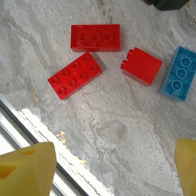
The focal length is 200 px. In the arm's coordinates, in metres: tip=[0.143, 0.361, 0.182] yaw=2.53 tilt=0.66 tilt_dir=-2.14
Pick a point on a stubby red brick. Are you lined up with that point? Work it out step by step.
Stubby red brick: at (142, 66)
Going straight down, the gripper lands at: (118, 129)
Offset right in the image ≈ 0.030 m
Offset up in the image ≈ 0.075 m
Image right, in the arm's axes = (cos(yaw), sin(yaw)) = (cos(2.53), sin(2.53)) = (-0.819, 0.574)
Image up, in the arm's axes = (-sin(yaw), cos(yaw)) = (-0.574, -0.819)
Move = offset right * image right + offset up * image up = 0.030 * (-0.819, 0.574) + 0.075 * (-0.574, -0.819) = (-0.068, -0.044) m
Target = tip + move = (0.143, 0.361) + (-0.068, -0.044) = (0.075, 0.317) m
Length of the move = sqrt((-0.068)^2 + (-0.044)^2) = 0.081 m
Lined up (within 0.02 m)? 0.081 >= 0.02, so no
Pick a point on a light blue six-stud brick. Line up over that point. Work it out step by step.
Light blue six-stud brick: at (181, 73)
Going straight down, the gripper lands at: (118, 129)
Offset right in the image ≈ 0.080 m
Offset up in the image ≈ 0.068 m
Image right, in the arm's axes = (cos(yaw), sin(yaw)) = (cos(2.53), sin(2.53)) = (-0.819, 0.574)
Image up, in the arm's axes = (-sin(yaw), cos(yaw)) = (-0.574, -0.819)
Move = offset right * image right + offset up * image up = 0.080 * (-0.819, 0.574) + 0.068 * (-0.574, -0.819) = (-0.105, -0.010) m
Target = tip + move = (0.143, 0.361) + (-0.105, -0.010) = (0.038, 0.351) m
Length of the move = sqrt((-0.105)^2 + (-0.010)^2) = 0.105 m
Lined up already (within 0.02 m)? 0.105 >= 0.02, so no
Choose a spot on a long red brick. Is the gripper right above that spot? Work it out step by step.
Long red brick: at (75, 75)
Going straight down, the gripper lands at: (118, 129)
Offset right in the image ≈ -0.053 m
Offset up in the image ≈ 0.068 m
Image right, in the arm's axes = (cos(yaw), sin(yaw)) = (cos(2.53), sin(2.53)) = (-0.819, 0.574)
Image up, in the arm's axes = (-sin(yaw), cos(yaw)) = (-0.574, -0.819)
Move = offset right * image right + offset up * image up = -0.053 * (-0.819, 0.574) + 0.068 * (-0.574, -0.819) = (0.004, -0.086) m
Target = tip + move = (0.143, 0.361) + (0.004, -0.086) = (0.147, 0.275) m
Length of the move = sqrt(0.004^2 + (-0.086)^2) = 0.086 m
Lined up (within 0.02 m)? 0.086 >= 0.02, so no
